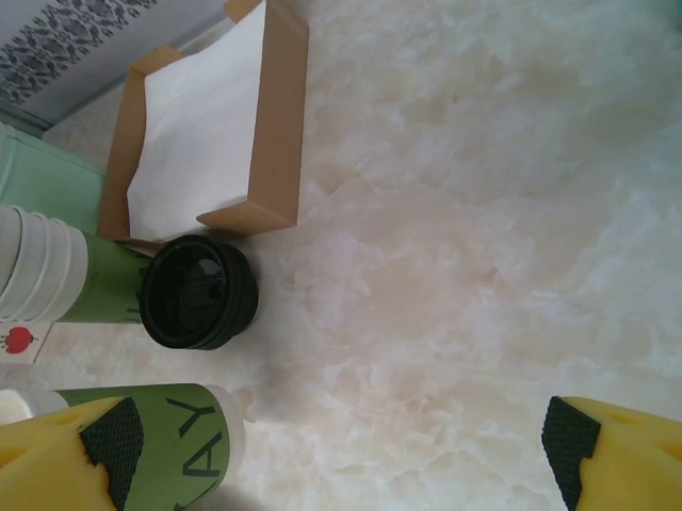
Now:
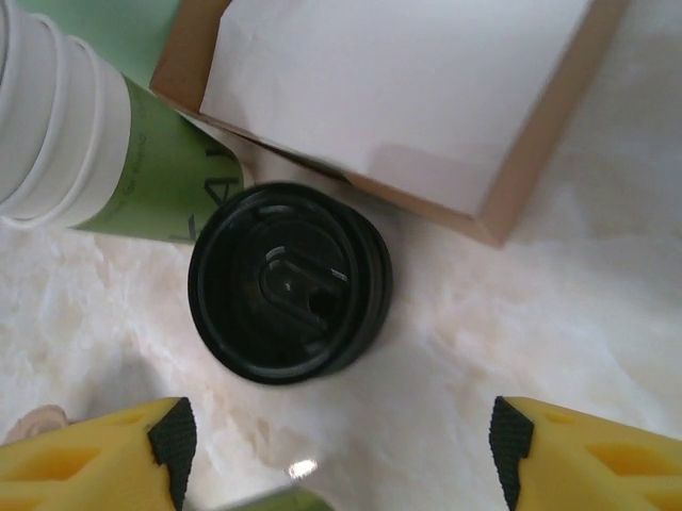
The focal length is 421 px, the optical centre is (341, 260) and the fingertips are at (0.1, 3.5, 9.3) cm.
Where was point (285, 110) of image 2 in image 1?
[171, 217]
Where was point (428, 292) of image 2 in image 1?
[275, 266]
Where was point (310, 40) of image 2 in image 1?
[174, 179]
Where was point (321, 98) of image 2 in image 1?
[186, 201]
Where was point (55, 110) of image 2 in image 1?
[46, 258]
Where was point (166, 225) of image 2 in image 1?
[122, 301]
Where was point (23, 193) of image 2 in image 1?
[27, 303]
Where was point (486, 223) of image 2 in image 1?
[261, 204]
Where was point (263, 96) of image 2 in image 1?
[160, 217]
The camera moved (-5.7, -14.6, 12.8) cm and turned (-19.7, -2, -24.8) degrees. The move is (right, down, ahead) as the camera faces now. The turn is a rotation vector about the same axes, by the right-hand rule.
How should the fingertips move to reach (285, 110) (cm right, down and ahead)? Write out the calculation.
Same point in image 1: (171, 217)
Lens distortion: small
Corrected for the turn = (171, 217) rotated by (19.7, 2, 24.8) degrees = (237, -11)
Shift in y = -11 - 110 = -121 px
Pixels from centre = -11 - 260 = -271 px
Depth = (focal length * move down - pixels from centre * move ahead) / shift = (421 * (-14.6) - (-271) * 12.8) / (-121) = (-6146.6 - (-3468.8)) / (-121) = -2677.8 / (-121) = 22.1 cm
Right of the camera = (x - centre x) * depth / focal length = (285 - 341) * 22.1 / 421 = -2.9 cm
Down from the camera = (y - centre y) * depth / focal length = (110 - 260) * 22.1 / 421 = -7.9 cm
From the fingertips = (right, down, depth) - fingertips = (-2.9, -7.9, 22.1) - (0.1, 3.5, 9.3) = (-3.0, -11.4, 12.8) cm
If I closed now, would that point be between the fingertips? no
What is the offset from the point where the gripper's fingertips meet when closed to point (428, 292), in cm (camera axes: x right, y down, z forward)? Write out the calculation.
Same point in image 1: (275, 266)
Lens distortion: small
Corrected for the turn = (275, 266) rotated by (19.7, 2, 24.8) degrees = (322, 93)
Shift in y = 93 - 292 = -199 px
Pixels from centre = 93 - 260 = -167 px
Depth = (focal length * move down - pixels from centre * move ahead) / shift = (421 * (-14.6) - (-167) * 12.8) / (-199) = (-6146.6 - (-2137.6)) / (-199) = -4009 / (-199) = 20.1 cm
Right of the camera = (x - centre x) * depth / focal length = (428 - 341) * 20.1 / 421 = 4.2 cm
Down from the camera = (y - centre y) * depth / focal length = (292 - 260) * 20.1 / 421 = 1.5 cm
From the fingertips = (right, down, depth) - fingertips = (4.2, 1.5, 20.1) - (0.1, 3.5, 9.3) = (4.1, -2.0, 10.8) cm
If I closed now, would that point be between the fingertips? no
